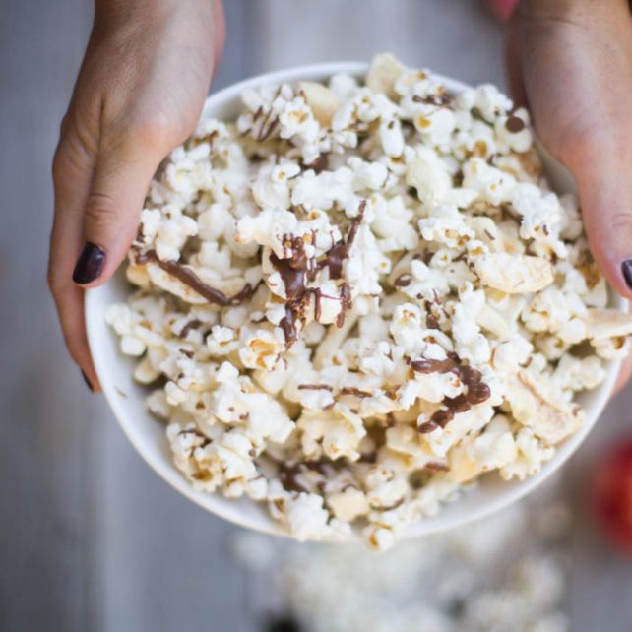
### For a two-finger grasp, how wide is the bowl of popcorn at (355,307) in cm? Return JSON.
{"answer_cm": 21.7}

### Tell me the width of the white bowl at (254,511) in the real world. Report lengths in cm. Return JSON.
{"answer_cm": 21.9}

